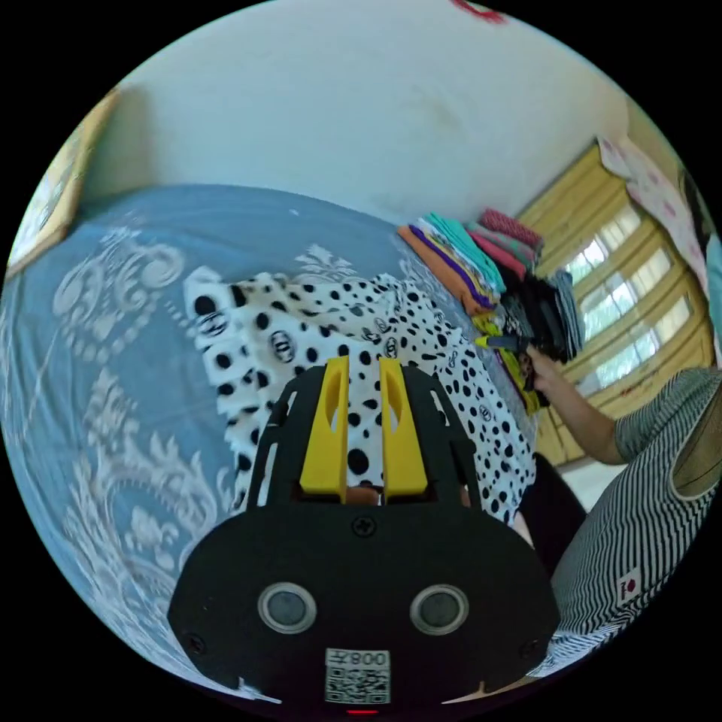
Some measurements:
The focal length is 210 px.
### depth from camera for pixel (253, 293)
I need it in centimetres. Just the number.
25.8

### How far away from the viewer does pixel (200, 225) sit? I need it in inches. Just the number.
11.3

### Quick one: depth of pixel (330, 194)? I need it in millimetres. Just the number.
595

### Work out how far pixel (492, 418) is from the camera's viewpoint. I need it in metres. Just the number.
0.466

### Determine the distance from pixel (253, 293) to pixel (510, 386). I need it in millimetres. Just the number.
807

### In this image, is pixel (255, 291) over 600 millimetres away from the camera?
Nope

